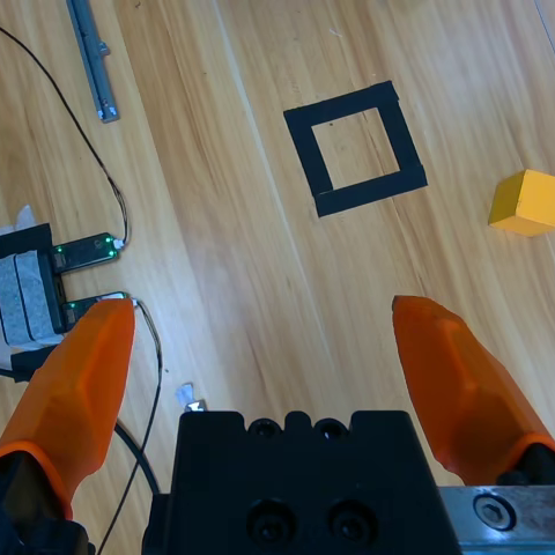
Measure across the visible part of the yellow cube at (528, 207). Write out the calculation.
Real size ≈ 5.2 cm
Endpoints: (521, 234), (538, 173)
Apparent size = √((538 - 521)² + (234 - 173)²) = 63 px
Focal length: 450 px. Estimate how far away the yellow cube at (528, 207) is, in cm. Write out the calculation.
Depth = focal length × real size / apparent size = 450 × 5.2 / 63 = 37.1 cm
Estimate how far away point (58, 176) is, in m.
0.400
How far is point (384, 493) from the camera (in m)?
0.068
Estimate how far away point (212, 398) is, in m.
0.384
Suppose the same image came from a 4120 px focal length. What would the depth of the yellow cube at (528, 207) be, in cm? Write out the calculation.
Depth = focal length × real size / apparent size = 4120 × 5.2 / 63 = 340.1 cm
